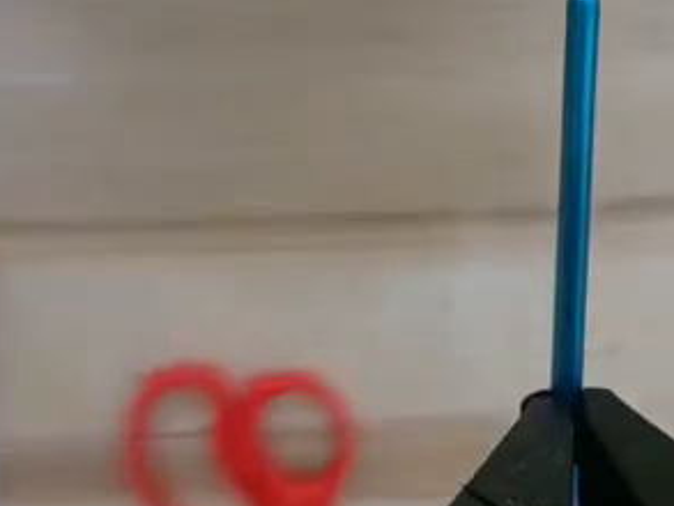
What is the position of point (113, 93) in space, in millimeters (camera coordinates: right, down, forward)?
(-49, -36, 185)

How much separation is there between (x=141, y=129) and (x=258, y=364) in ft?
0.208

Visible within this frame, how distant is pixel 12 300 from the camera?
197 mm

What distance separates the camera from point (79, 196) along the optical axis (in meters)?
0.191

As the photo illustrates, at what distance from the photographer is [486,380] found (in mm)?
201

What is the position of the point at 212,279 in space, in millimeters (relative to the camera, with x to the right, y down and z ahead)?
(-29, 7, 195)

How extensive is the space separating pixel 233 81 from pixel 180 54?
0.013 m

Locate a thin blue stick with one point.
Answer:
(573, 196)

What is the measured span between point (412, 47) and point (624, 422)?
0.391 ft

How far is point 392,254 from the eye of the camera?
0.633 ft

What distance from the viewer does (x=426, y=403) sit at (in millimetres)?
203

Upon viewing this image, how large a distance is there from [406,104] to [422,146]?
1.1cm

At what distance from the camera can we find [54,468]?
0.681 feet

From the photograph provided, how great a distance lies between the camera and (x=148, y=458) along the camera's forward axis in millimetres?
206

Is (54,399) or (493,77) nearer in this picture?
(493,77)

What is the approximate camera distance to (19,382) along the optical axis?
0.202 metres

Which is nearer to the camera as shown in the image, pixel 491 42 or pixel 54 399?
pixel 491 42
